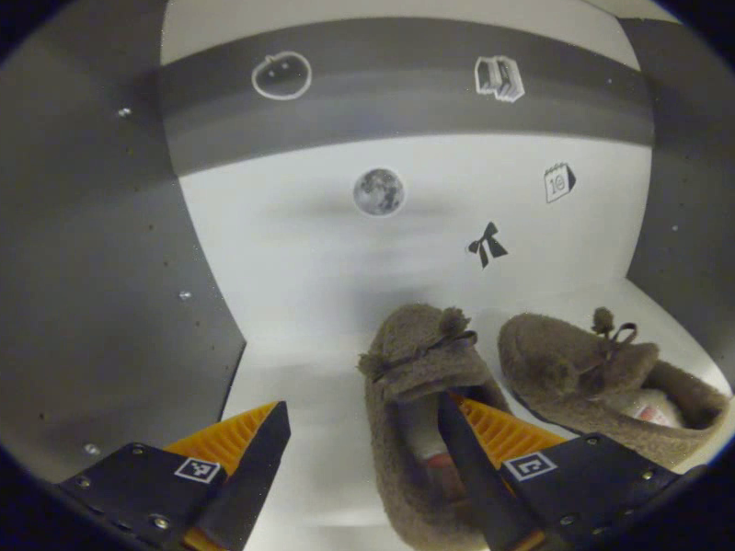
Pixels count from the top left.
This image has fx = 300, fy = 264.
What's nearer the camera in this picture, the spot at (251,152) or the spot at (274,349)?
the spot at (251,152)
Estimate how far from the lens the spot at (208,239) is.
234 mm
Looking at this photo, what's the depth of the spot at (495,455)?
83 mm
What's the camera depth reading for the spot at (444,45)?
153 mm
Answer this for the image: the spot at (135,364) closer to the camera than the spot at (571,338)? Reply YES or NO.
YES
